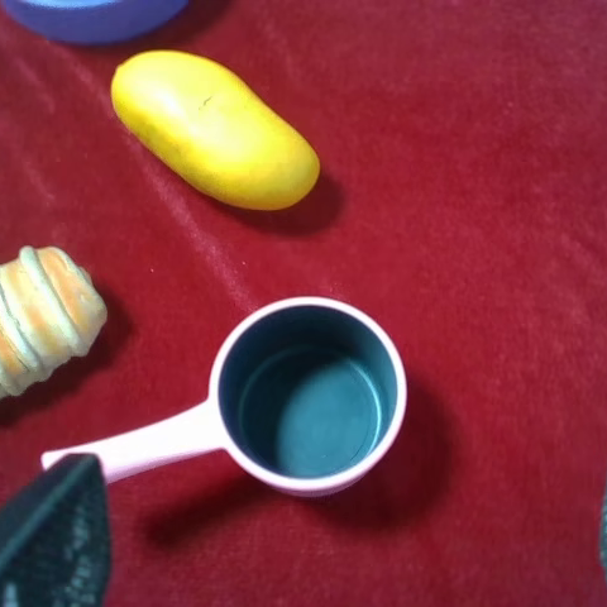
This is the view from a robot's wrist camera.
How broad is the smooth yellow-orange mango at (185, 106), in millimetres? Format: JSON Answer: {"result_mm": 59}
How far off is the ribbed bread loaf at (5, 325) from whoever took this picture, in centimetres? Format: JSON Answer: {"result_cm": 36.8}
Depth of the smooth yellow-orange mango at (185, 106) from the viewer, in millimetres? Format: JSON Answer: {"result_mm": 395}
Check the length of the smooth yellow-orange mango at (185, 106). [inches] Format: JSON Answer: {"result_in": 4.5}
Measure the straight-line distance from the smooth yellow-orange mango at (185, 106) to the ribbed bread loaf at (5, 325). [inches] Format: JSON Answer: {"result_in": 5.5}
